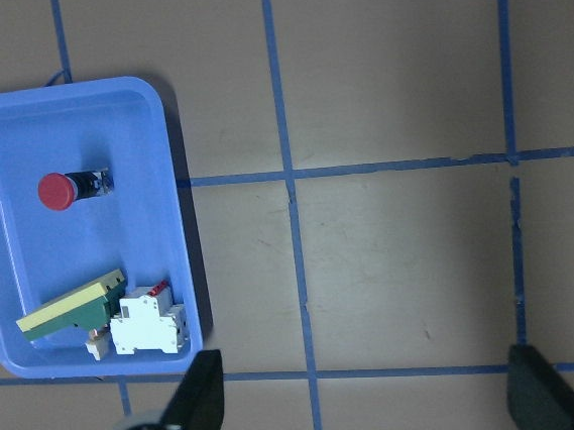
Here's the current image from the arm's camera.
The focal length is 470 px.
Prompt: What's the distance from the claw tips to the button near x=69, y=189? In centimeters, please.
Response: 41.0

